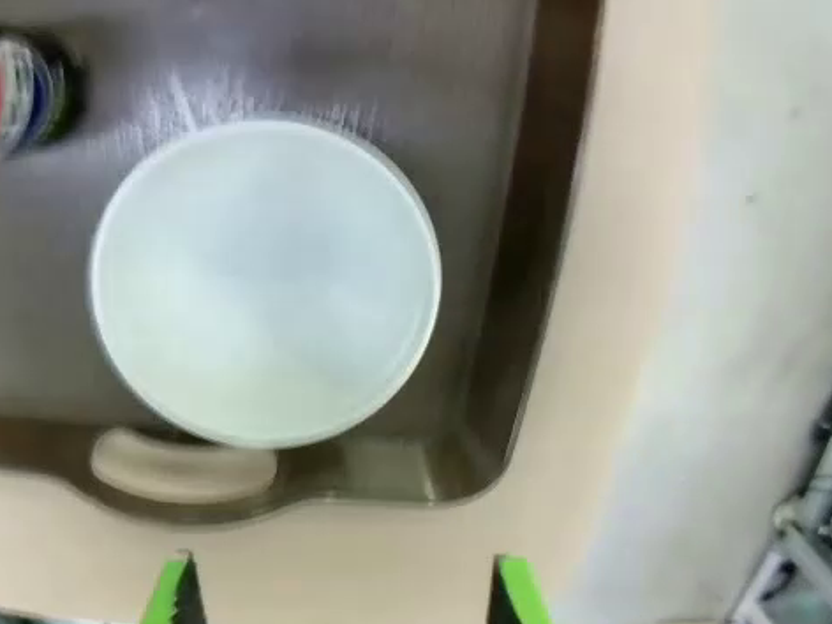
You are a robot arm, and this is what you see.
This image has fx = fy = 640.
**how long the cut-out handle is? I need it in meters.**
0.084

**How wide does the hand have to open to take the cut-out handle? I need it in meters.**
0.027

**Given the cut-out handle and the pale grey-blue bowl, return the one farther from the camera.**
cut-out handle

